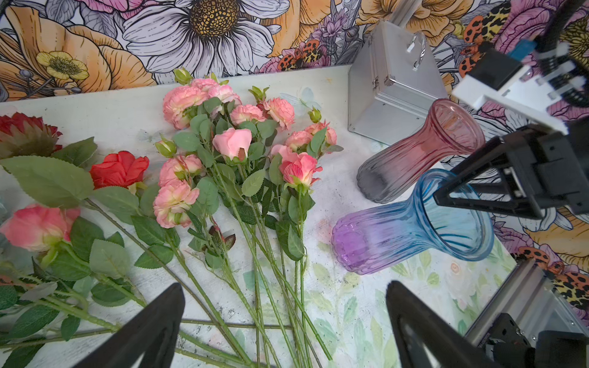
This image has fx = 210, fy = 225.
Would the rose-tinted vase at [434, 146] survive a crop that discards the left half of the image? -> Yes
With the camera held level facing north, which way from centre lies the rose-tinted vase, west or east? -> East
